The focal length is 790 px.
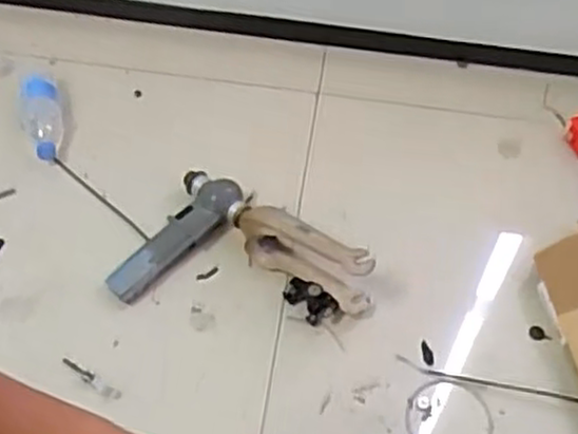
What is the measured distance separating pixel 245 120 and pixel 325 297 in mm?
440

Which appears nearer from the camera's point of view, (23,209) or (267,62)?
(23,209)

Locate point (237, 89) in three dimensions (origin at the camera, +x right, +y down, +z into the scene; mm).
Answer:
(-98, -245, 1505)

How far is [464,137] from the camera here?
4.776 feet

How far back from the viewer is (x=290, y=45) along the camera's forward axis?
5.097ft

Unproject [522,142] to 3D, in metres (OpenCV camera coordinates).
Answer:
(0.430, -0.138, 1.440)

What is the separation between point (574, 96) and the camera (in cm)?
154.0

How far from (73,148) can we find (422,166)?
634 mm

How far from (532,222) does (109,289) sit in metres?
0.734

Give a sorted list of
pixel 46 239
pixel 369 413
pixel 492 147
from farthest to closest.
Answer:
pixel 492 147 → pixel 46 239 → pixel 369 413

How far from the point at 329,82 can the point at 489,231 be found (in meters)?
0.415

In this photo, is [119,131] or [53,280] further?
[119,131]

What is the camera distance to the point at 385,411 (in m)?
1.122

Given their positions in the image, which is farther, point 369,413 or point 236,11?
point 236,11

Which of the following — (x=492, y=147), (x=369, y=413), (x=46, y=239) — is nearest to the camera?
(x=369, y=413)

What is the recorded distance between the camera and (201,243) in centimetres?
124.0

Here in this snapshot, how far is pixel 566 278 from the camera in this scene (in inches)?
46.63

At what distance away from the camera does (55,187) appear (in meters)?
1.332

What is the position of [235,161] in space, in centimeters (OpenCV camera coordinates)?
(-9.9, -10.4, 146.1)

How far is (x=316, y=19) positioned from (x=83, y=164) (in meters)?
0.520

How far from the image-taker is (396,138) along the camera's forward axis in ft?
4.827

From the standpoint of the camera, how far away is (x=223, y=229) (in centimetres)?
125.2

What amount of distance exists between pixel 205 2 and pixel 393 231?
0.573m
